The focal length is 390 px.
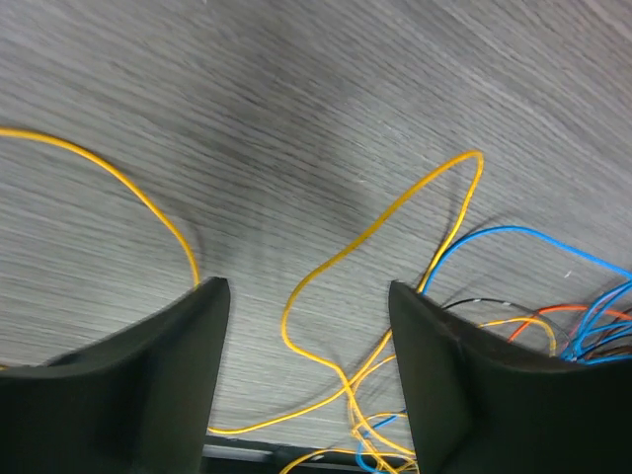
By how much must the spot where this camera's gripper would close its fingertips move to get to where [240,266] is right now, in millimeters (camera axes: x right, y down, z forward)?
(-28, -7, 9)

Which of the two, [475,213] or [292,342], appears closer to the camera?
[475,213]

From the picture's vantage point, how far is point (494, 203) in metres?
0.166

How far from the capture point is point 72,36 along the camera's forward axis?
105 millimetres

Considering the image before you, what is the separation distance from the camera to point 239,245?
15.3 cm

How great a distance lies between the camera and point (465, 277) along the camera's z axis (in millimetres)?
187

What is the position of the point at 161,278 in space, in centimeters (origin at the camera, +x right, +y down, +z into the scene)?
(-6.2, 1.6, 15.4)

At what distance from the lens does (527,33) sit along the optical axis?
128 millimetres

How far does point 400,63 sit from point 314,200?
0.056m

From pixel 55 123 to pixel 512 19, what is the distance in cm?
14.8

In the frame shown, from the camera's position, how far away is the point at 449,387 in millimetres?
82

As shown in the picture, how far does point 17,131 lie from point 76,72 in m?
0.027

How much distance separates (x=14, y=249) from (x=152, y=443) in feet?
0.335

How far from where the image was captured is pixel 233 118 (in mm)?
126

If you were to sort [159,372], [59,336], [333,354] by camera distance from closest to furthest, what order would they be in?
[159,372], [59,336], [333,354]

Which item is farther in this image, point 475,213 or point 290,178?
point 475,213

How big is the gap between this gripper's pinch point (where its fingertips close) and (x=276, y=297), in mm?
28

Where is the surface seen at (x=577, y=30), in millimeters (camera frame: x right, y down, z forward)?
(89, -71, 131)

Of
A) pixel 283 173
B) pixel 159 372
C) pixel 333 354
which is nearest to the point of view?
pixel 159 372

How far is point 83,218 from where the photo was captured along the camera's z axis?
0.135 m

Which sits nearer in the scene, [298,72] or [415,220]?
[298,72]

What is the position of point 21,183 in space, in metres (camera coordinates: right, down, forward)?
(-0.096, -0.018, 0.124)

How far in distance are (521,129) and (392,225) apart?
0.061 metres

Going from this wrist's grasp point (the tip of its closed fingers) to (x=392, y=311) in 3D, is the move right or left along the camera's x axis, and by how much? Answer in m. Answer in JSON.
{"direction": "right", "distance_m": 0.030}

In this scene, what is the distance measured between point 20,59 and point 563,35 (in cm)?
16.9

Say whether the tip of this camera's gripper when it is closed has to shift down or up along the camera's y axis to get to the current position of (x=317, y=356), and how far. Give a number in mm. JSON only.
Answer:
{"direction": "down", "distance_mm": 41}

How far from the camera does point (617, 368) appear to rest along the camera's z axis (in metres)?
0.041
